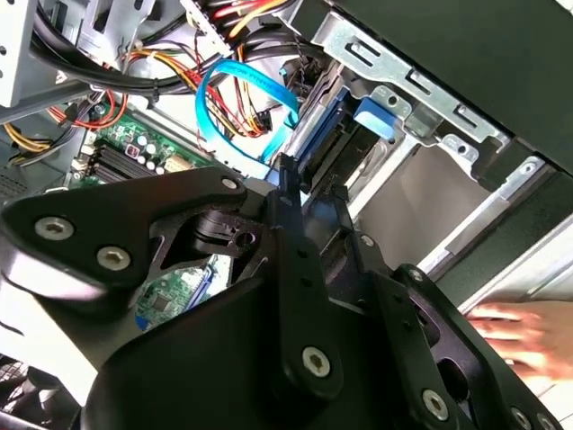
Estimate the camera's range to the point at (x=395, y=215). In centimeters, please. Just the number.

26.5

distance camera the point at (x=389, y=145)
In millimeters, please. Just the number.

156

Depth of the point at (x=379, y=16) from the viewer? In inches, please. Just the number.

4.5

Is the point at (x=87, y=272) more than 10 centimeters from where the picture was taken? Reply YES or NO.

NO.

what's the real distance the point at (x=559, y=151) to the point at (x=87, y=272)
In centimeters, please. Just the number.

15.4

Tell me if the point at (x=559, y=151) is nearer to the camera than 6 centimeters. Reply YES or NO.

NO.

